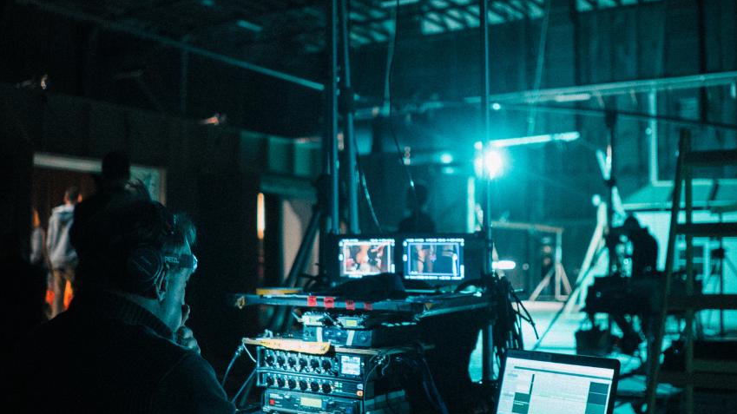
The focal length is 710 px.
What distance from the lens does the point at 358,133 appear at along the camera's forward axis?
805cm

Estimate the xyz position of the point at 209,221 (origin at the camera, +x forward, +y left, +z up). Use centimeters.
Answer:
(810, 182, -17)

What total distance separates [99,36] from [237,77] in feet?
9.80

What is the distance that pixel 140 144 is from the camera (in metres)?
9.23

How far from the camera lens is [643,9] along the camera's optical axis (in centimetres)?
1371

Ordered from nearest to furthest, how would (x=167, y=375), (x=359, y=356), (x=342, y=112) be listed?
(x=167, y=375) → (x=359, y=356) → (x=342, y=112)

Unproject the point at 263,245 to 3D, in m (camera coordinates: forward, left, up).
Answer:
(11.47, 1.70, -0.62)

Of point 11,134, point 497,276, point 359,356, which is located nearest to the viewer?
point 359,356

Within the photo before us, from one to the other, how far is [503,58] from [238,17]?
18.4 feet

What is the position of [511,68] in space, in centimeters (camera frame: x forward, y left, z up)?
(1475, -297, 288)

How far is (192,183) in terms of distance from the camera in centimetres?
996

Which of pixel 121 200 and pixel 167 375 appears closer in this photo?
pixel 167 375

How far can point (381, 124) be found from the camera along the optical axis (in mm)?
7749

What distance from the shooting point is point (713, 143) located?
42.3 feet

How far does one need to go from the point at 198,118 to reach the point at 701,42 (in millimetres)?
9461

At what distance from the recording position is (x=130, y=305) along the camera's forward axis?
4.62 feet

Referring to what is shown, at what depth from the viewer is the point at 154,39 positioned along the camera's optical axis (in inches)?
425

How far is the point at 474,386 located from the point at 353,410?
2.59 feet

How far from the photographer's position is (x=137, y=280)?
140 centimetres

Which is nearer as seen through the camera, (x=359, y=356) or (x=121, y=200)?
(x=121, y=200)

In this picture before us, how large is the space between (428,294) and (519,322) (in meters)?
0.54

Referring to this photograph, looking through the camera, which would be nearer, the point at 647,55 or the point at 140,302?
the point at 140,302

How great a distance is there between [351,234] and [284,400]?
2.79 feet
